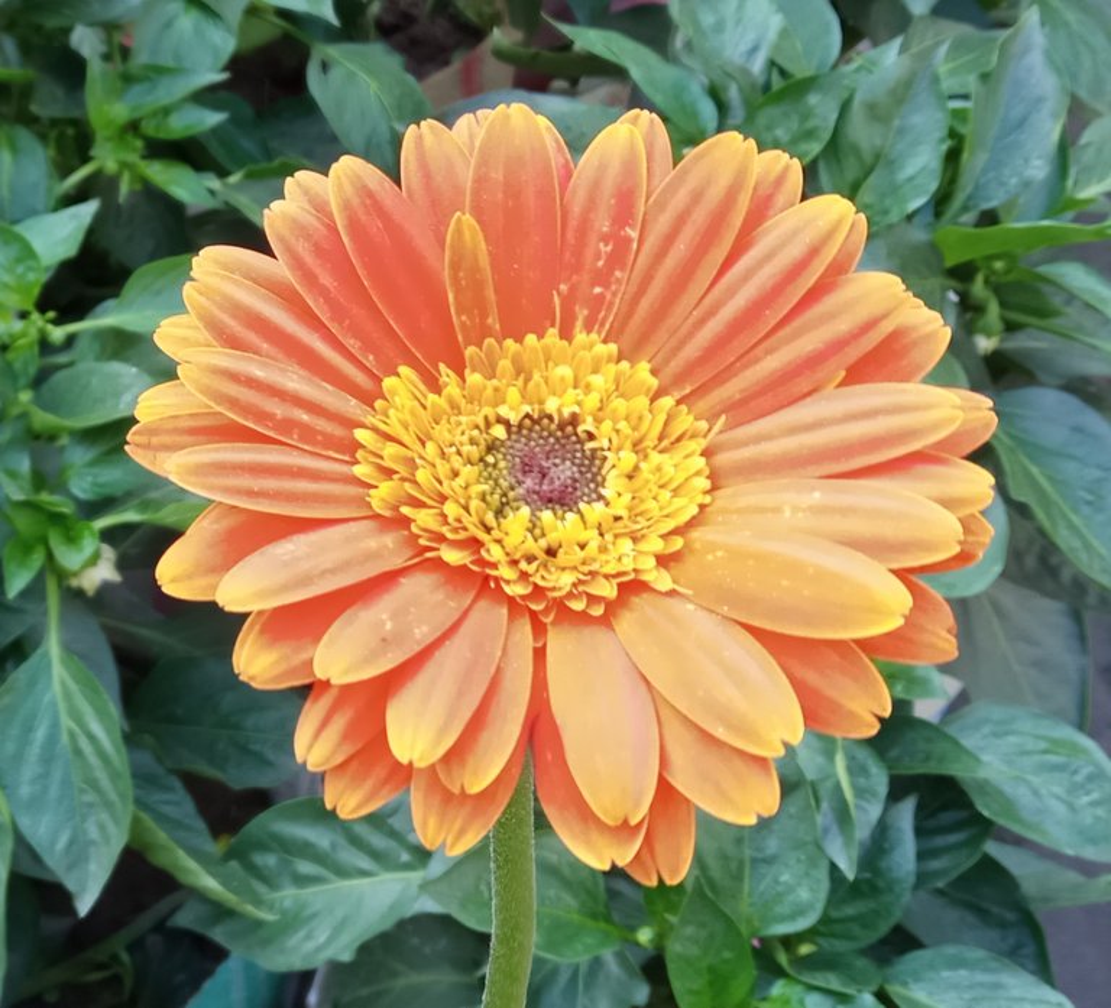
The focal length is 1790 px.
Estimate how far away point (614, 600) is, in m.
0.209
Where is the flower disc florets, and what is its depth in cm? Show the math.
Location: (541, 467)
Endpoints: (356, 436), (706, 499)
Apparent size = √((706 - 356)² + (499 - 436)²) = 356 px
Physical size ≈ 4.5 cm
Distance = focal length · physical size / apparent size = 1790 · 4.5 / 356 = 22.6 cm
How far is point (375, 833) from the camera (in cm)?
29.2
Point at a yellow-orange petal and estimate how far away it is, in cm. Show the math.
Location: (844, 517)
Endpoints: (713, 499), (962, 537)
Apparent size = √((962 - 713)² + (537 - 499)²) = 252 px
Physical size ≈ 2.7 cm
Distance = focal length · physical size / apparent size = 1790 · 2.7 / 252 = 19.2 cm
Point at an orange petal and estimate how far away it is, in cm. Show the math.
Location: (835, 434)
Endpoints: (711, 460), (956, 405)
Apparent size = √((956 - 711)² + (460 - 405)²) = 251 px
Physical size ≈ 2.8 cm
Distance = focal length · physical size / apparent size = 1790 · 2.8 / 251 = 20.0 cm
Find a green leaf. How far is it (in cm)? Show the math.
Location: (313, 885)
Endpoints: (174, 923), (420, 851)
Apparent size = √((420 - 174)² + (923 - 851)²) = 256 px
Physical size ≈ 4.1 cm
Distance = focal length · physical size / apparent size = 1790 · 4.1 / 256 = 28.7 cm
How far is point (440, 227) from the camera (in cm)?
21.3
